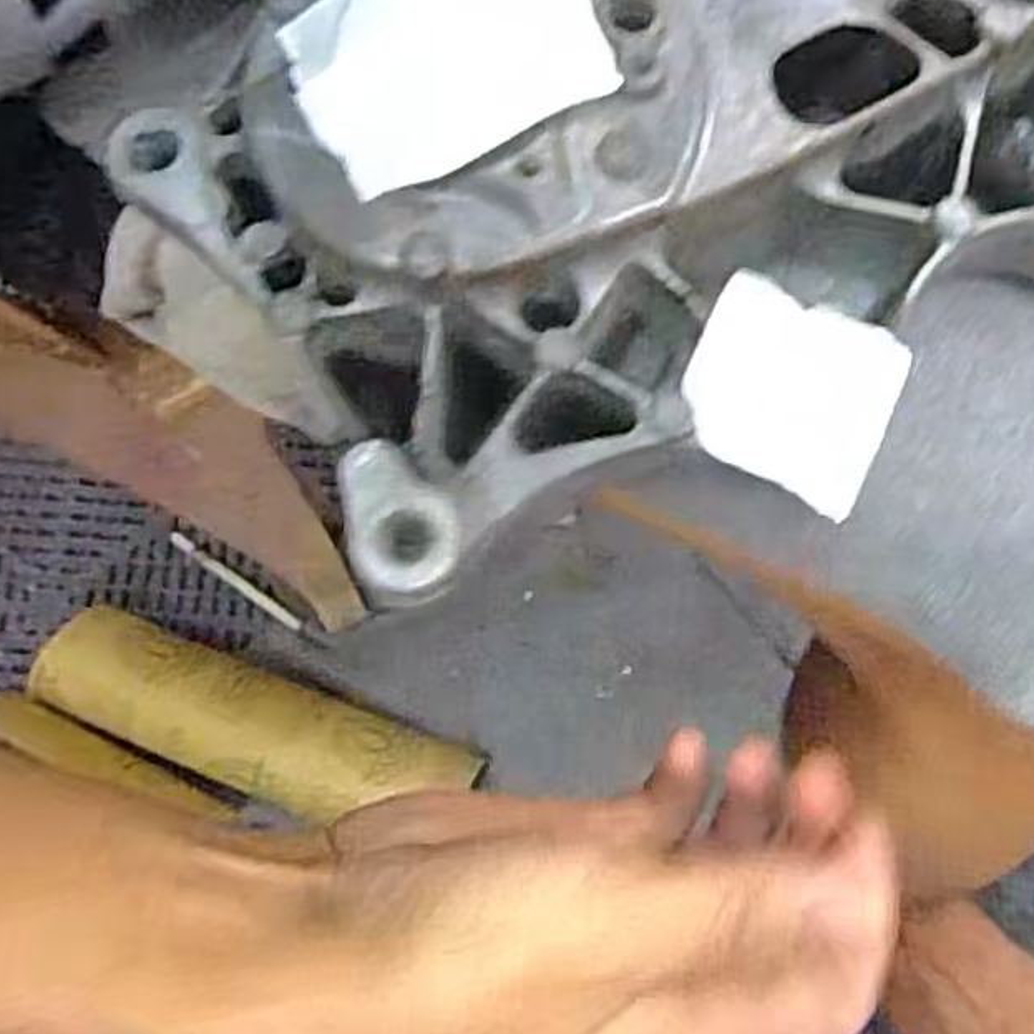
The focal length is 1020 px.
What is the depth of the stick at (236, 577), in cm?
72.9
